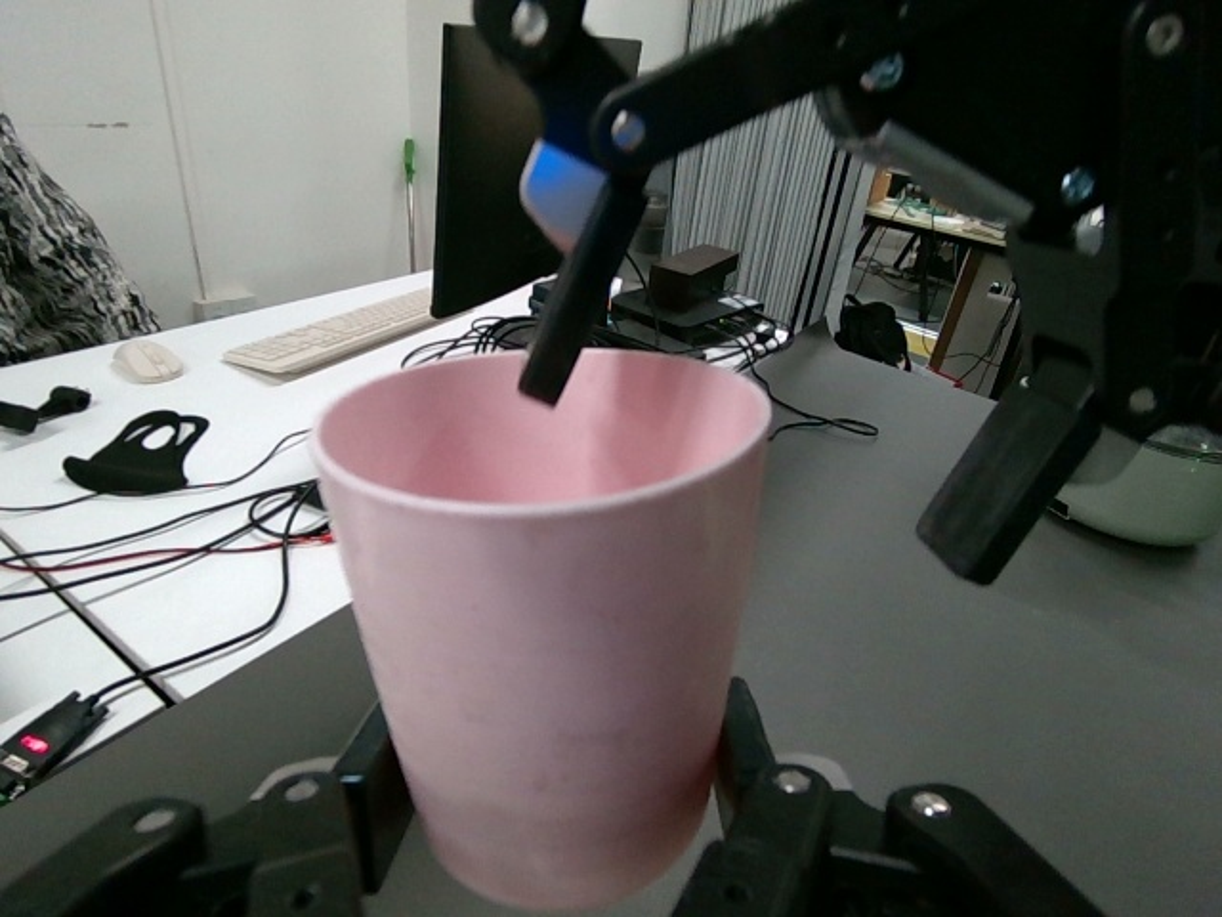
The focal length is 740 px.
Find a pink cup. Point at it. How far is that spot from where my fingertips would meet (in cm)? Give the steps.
Where the fingertips would meet: at (571, 746), depth ≈ 16.4 cm
Pink cup: at (548, 558), depth ≈ 8.0 cm
Forward = object depth - fingertip depth = 8.0 - 16.4 = -8.4 cm
Right of the fingertips ≈ 0.3 cm
Down from the fingertips ≈ -5.2 cm
Distance = √(forward² + right² + down²) = √((-8.4)² + 0.3² + (-5.2)²) = 9.9 cm
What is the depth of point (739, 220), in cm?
147.0
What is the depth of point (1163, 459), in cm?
82.0
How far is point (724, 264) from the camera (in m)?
1.409
